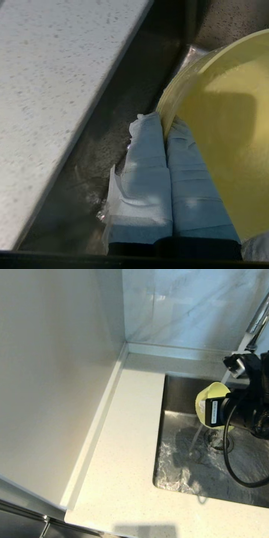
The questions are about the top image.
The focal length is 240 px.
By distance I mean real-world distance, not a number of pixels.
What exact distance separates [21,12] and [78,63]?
0.093 m

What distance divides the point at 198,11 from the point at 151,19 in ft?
0.502

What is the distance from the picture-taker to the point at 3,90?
0.256 meters

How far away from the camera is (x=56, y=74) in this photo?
252mm

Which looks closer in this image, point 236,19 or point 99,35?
point 99,35

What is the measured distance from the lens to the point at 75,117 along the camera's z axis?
0.242 m

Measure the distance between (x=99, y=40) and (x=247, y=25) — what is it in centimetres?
24.9

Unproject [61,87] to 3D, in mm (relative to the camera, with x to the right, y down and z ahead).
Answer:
(-75, -48, 249)

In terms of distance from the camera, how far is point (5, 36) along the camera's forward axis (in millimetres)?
265

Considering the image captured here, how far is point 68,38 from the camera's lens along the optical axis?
256mm

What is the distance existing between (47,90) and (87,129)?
2.26 inches

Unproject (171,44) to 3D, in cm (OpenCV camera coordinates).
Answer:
(6.1, -14.7, 39.2)

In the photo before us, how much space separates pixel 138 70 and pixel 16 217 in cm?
21.6

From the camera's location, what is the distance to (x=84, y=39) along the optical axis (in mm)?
254

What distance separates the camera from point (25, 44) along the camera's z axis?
0.857 feet

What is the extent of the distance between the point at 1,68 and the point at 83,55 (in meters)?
0.091

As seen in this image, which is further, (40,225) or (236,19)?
(236,19)

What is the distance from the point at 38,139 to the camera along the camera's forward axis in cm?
24.3

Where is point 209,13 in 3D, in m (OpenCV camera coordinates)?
(0.119, -0.193, 0.381)

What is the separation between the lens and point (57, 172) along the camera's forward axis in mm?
241

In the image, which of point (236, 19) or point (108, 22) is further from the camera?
point (236, 19)
